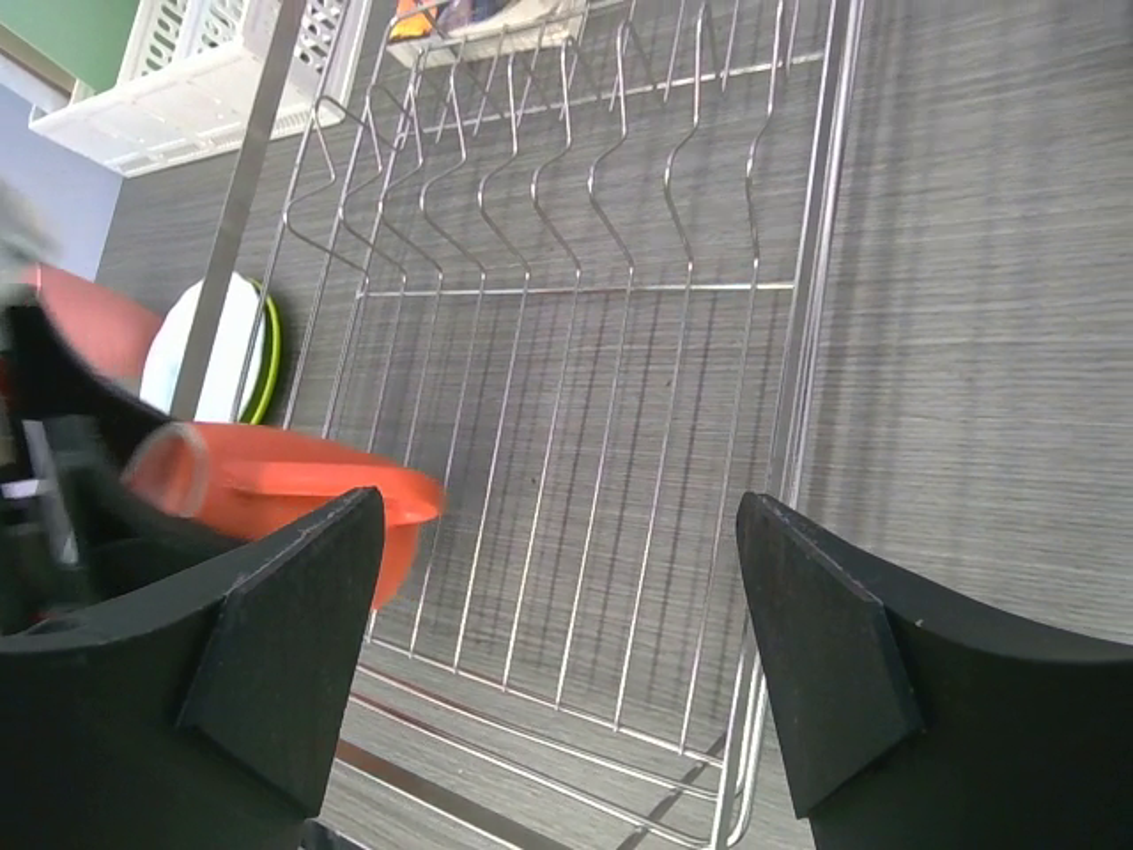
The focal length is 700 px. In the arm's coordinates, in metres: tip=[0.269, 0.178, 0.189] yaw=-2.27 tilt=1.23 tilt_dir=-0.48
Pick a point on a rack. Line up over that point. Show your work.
Rack: at (579, 344)
Spot straight below the gripper: (780, 570)
Error right in the picture ≈ -0.095 m
Error up in the picture ≈ 0.120 m
Picture right, in the arm's axes = (cos(yaw), sin(yaw)) = (cos(-2.27), sin(-2.27)) = (-0.644, -0.765)
Picture up, in the arm's axes = (-sin(yaw), cos(yaw)) = (0.765, -0.644)
Move = error right × picture right + error up × picture up = -0.095 × (-0.644, -0.765) + 0.120 × (0.765, -0.644) = (0.153, -0.005) m
New position = tip + move = (0.269, 0.178) + (0.153, -0.005) = (0.422, 0.173) m
Length of the move = √(0.153² + (-0.005)²) = 0.153 m
Lined up to begin with (within 0.02 m)? 0.153 ≥ 0.02, so no
